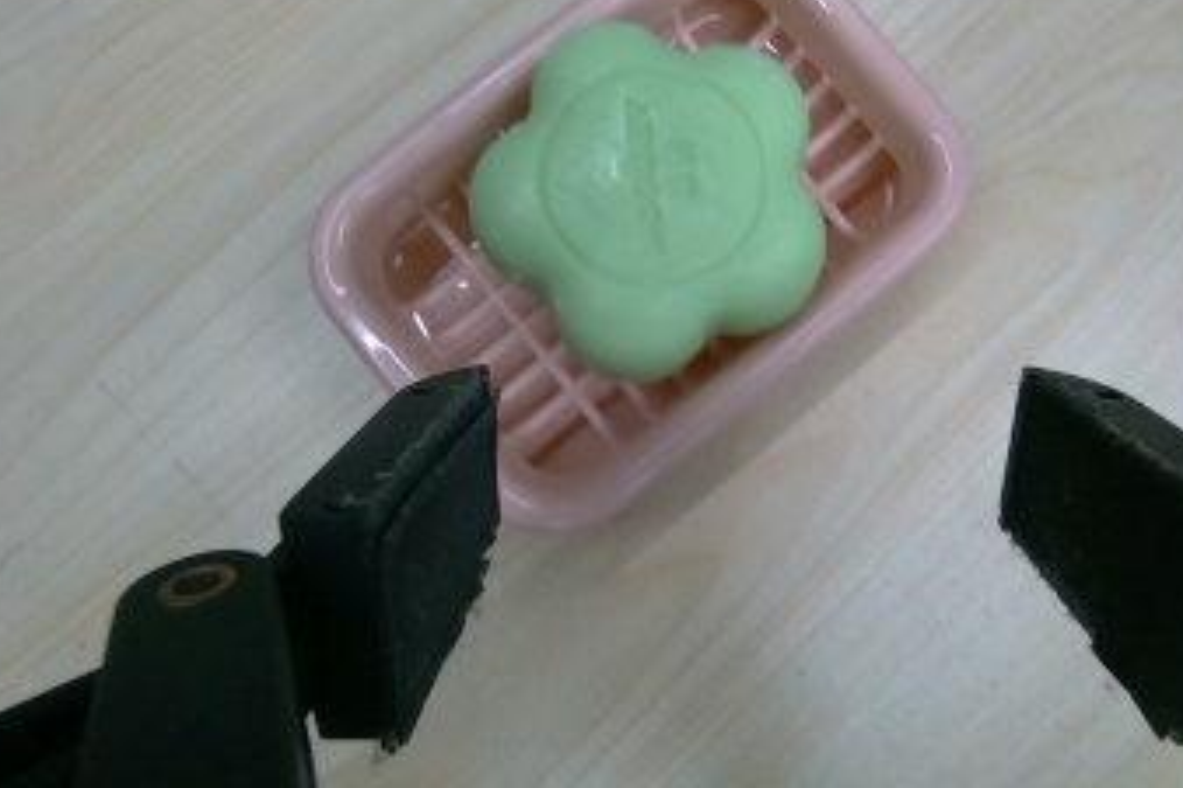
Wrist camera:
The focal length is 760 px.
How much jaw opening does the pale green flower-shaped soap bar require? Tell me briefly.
Looks like 64 millimeters.

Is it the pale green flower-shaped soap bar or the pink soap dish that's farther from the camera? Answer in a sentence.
It's the pink soap dish.

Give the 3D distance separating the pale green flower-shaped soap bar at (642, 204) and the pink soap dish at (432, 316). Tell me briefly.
About 58 millimeters, straight-line.

